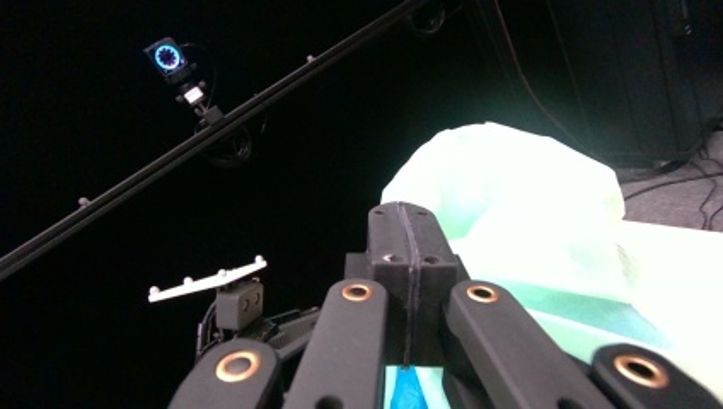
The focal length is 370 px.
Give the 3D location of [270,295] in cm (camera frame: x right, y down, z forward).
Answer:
(-27.3, 27.5, 111.5)

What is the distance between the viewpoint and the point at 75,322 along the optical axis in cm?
88.1

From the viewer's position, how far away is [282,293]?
3.716 ft

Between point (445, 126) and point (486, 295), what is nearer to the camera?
point (486, 295)

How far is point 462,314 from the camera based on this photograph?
6.7 cm

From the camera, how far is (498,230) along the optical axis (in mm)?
146

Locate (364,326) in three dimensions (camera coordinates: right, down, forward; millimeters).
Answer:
(1, 20, 62)

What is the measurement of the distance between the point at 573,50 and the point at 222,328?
4.799 feet

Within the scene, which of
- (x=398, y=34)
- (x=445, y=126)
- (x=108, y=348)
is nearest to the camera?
(x=108, y=348)

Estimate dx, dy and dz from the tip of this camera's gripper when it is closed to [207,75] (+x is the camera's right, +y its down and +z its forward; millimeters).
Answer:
(-401, -334, 828)

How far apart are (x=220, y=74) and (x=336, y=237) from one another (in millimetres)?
587

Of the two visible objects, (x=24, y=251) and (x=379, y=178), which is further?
(x=379, y=178)

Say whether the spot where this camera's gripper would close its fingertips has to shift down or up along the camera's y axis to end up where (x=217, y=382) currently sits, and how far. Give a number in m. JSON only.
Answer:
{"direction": "down", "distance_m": 0.018}

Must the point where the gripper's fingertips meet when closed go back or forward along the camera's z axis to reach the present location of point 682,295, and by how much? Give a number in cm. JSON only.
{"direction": "forward", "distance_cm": 26.5}

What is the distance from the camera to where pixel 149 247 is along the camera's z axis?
0.94 m

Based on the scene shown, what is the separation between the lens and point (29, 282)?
82.1cm

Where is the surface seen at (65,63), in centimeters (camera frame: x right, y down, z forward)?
(-64.2, -30.6, 80.0)

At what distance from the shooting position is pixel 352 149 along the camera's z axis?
1194mm

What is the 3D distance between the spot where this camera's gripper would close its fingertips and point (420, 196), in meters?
0.05

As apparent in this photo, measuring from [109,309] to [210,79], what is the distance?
629mm

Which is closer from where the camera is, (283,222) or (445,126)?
(283,222)

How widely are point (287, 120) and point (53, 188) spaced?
1.874ft

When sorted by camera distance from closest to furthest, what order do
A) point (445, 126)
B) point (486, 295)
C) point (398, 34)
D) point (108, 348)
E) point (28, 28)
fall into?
point (486, 295), point (28, 28), point (108, 348), point (398, 34), point (445, 126)

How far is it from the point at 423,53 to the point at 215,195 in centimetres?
83.6

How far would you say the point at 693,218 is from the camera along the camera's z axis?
122.8cm

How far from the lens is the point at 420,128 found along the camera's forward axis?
132.3 centimetres

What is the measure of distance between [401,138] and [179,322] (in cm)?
88.5
